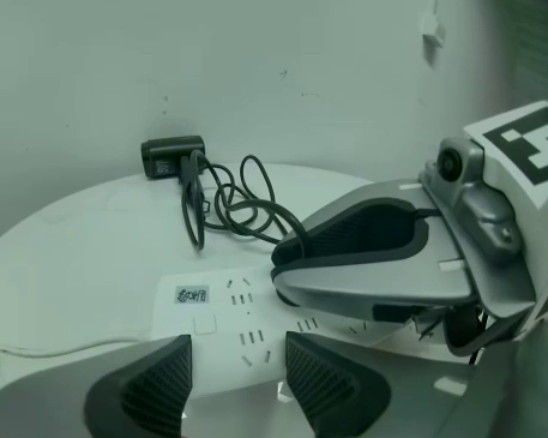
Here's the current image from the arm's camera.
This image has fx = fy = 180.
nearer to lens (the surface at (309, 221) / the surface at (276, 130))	surface at (309, 221)
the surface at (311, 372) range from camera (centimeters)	6.4
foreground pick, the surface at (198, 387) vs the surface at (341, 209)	surface at (198, 387)
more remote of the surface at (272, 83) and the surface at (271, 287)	surface at (272, 83)
